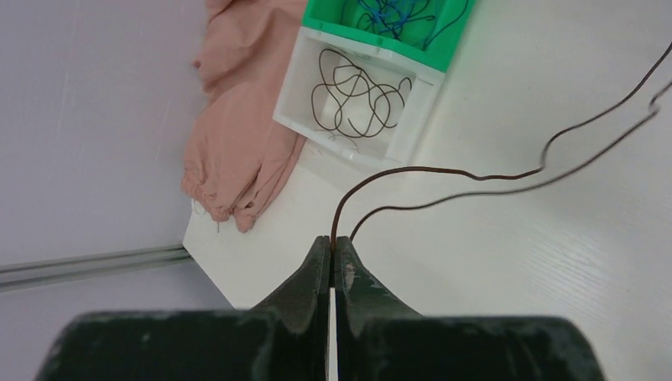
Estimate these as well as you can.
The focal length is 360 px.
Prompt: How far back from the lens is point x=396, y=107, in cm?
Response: 44.4 centimetres.

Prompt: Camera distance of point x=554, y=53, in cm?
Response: Roughly 34.3 centimetres.

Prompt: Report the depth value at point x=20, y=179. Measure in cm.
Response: Point x=20, y=179 sits about 52.8 centimetres away.

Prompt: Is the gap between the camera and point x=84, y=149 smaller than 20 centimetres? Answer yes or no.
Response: No.

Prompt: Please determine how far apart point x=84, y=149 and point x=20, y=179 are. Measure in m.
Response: Just about 0.090 metres.

